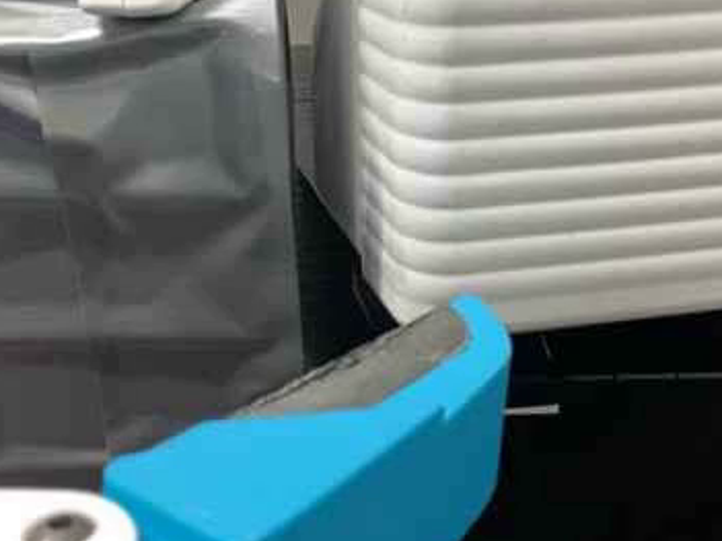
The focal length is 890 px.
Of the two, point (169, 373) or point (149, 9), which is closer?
point (149, 9)

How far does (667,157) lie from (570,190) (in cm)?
2.2

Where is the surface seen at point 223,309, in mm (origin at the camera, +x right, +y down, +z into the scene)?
(-32, 9, 210)

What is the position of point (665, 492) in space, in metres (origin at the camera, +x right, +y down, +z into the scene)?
(0.127, 0.092, 0.388)

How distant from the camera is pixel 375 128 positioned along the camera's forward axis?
0.651ft

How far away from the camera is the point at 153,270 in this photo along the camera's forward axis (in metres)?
0.205

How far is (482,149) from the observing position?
183mm

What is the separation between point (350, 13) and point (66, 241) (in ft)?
0.275

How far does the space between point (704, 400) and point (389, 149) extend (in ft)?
0.457

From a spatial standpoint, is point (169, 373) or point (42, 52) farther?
point (169, 373)

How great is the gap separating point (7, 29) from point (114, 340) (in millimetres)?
75

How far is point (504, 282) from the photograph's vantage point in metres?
0.195

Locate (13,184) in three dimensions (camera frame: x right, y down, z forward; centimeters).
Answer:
(-7.6, -1.9, 19.4)

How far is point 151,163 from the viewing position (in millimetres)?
193

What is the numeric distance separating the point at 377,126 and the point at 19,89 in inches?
2.98

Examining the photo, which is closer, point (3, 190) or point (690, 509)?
point (3, 190)

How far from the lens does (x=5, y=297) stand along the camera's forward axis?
0.208 meters

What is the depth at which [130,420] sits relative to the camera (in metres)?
0.225

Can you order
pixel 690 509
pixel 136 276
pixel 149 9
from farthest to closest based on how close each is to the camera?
pixel 690 509 → pixel 136 276 → pixel 149 9

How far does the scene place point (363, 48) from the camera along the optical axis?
0.200m

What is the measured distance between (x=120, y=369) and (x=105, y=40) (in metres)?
0.081

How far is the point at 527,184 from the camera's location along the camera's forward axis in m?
0.187

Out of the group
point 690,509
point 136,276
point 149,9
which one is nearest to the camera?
point 149,9
